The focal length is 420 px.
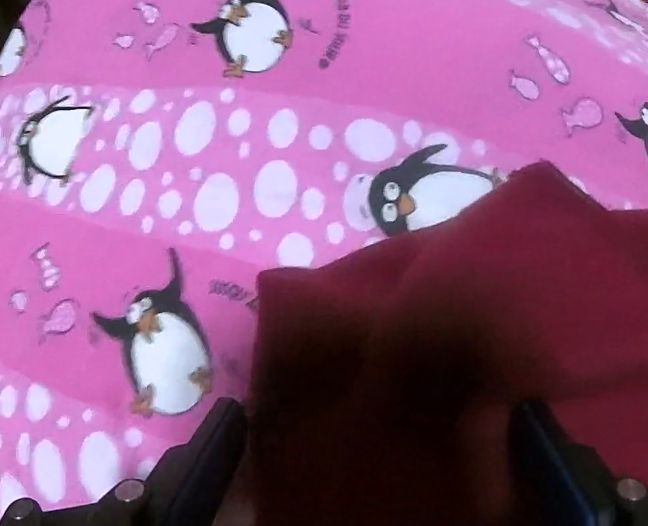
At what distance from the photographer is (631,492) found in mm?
58

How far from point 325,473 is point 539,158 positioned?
0.135m

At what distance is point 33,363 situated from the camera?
13.5 cm

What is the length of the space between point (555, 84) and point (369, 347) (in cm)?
12.7

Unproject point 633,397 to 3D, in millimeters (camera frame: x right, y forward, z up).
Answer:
(95, 100, -41)

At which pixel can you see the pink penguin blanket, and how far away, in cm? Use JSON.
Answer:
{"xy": [251, 188], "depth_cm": 16.2}

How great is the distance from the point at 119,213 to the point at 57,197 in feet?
0.134

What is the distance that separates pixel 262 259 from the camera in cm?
15.6

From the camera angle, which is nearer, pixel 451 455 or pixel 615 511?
pixel 615 511

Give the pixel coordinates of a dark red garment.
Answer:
(627,352)

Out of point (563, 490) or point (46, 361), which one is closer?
point (563, 490)

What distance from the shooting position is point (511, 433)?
98 mm

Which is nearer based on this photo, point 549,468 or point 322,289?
point 549,468

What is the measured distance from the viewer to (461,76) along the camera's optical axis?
0.478ft

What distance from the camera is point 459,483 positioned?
0.095 meters

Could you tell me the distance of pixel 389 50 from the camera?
0.151 m

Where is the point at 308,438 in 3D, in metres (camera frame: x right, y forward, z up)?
(-0.005, 0.111, -0.049)

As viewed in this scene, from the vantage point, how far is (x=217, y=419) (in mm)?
101

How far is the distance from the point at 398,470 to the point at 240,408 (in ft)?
0.152
